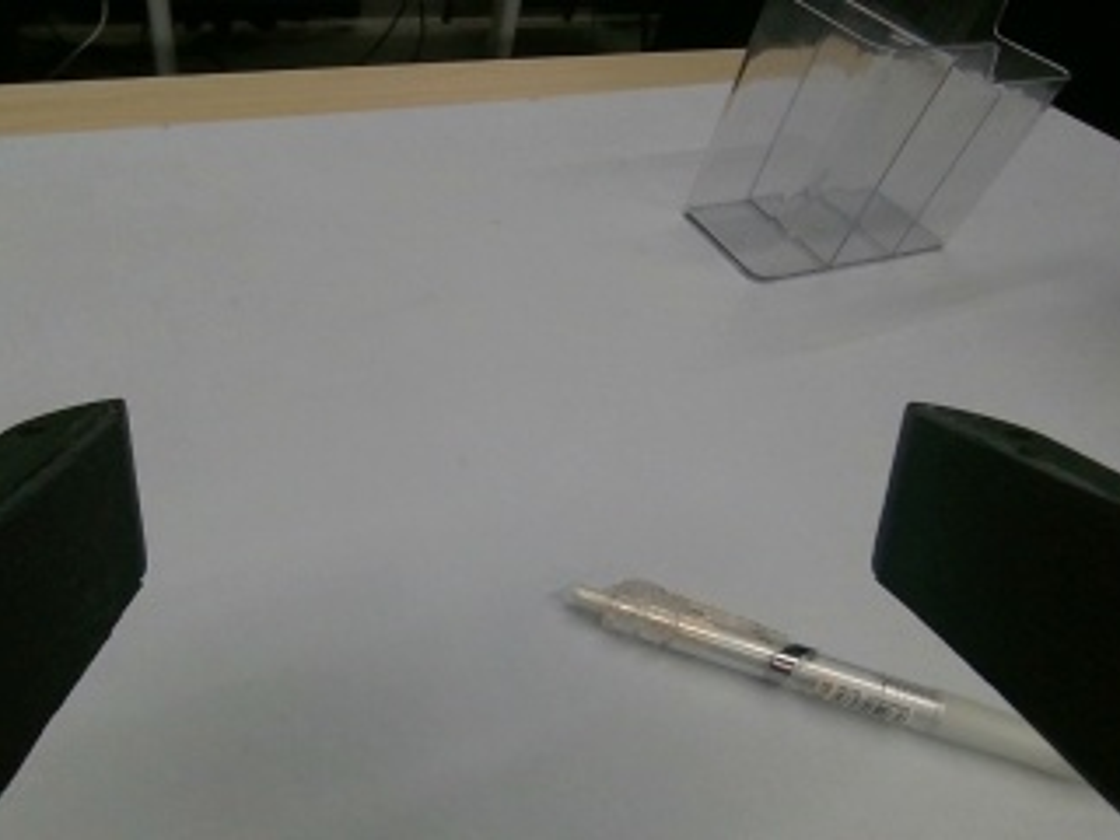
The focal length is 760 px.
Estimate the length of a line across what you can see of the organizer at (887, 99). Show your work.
True span ~ 13.4 cm
Edge pixels: (712, 140), (1020, 140)
Apparent span = 1020 - 712 = 308 px
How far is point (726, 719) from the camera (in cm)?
19.4
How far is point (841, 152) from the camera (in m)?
0.294
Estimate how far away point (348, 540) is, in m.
0.215
